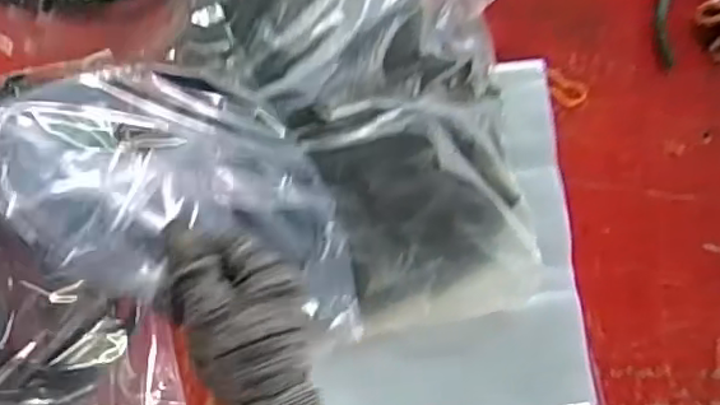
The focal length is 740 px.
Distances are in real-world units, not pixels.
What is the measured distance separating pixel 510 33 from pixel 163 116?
0.348 meters

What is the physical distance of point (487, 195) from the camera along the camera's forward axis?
23.85 inches

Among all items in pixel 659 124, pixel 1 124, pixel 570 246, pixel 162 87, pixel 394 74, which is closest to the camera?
pixel 1 124

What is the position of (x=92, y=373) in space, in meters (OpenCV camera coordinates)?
(-0.187, 0.119, 0.484)

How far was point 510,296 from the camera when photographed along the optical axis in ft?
1.979

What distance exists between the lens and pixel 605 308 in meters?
0.690

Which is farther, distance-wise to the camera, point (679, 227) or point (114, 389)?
point (679, 227)

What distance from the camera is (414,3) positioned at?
617 mm

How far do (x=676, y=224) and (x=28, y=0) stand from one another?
58.0 centimetres

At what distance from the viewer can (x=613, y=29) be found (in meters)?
0.747

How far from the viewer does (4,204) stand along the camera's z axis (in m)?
0.409

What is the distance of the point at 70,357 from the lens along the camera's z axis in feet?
1.561

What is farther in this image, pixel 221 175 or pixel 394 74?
pixel 394 74

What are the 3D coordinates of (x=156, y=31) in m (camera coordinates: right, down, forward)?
(-0.160, -0.133, 0.578)

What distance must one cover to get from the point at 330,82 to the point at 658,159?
326 millimetres

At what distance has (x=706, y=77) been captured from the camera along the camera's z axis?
2.553 feet

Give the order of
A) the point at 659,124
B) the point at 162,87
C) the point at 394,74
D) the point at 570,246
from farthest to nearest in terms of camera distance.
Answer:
1. the point at 659,124
2. the point at 570,246
3. the point at 394,74
4. the point at 162,87

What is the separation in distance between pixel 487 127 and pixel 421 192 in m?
0.077

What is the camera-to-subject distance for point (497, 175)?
628 mm

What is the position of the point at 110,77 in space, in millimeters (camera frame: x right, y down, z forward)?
(-185, -94, 538)

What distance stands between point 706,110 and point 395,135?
13.25 inches

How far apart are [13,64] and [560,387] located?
52.2 cm

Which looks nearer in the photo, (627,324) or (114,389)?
(114,389)
